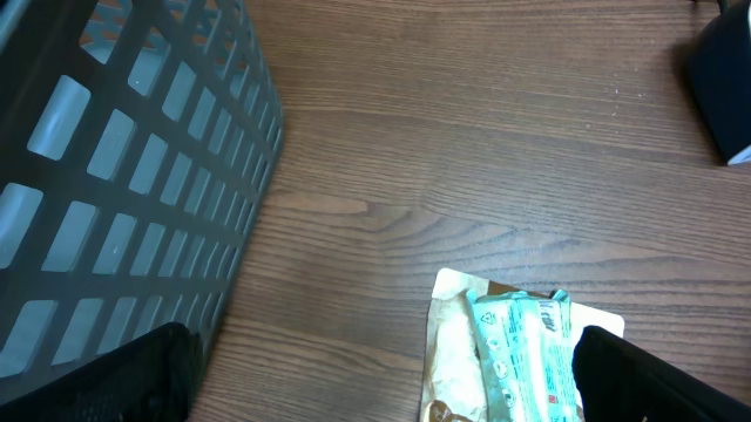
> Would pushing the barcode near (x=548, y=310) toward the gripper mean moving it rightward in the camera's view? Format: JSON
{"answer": "no"}
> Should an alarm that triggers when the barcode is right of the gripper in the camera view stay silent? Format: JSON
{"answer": "no"}
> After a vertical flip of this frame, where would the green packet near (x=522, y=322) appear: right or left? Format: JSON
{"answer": "right"}
